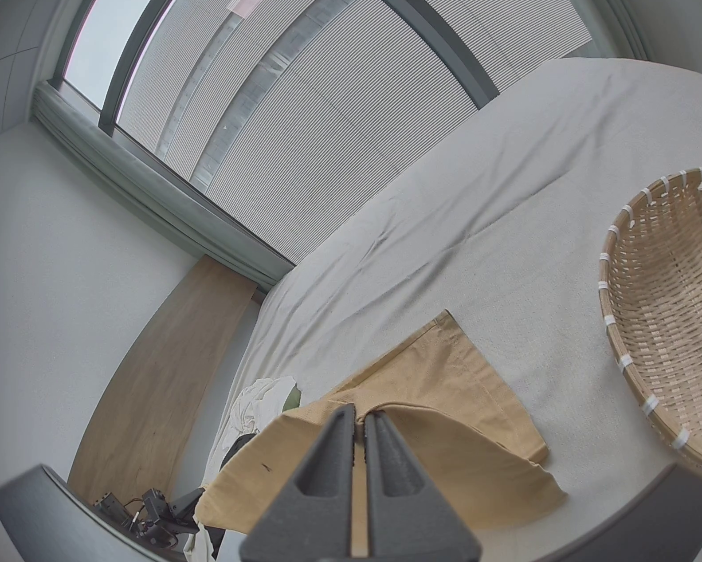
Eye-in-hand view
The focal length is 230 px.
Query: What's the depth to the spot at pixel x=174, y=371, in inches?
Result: 32.5 in
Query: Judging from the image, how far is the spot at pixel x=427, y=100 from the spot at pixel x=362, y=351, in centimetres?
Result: 108.5 cm
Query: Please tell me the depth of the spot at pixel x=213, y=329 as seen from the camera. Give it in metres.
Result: 1.073 m
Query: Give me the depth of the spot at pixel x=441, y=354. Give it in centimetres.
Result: 28.5 cm
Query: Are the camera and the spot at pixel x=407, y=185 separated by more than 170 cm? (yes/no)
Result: no
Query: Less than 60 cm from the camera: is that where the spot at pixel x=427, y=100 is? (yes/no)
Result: no
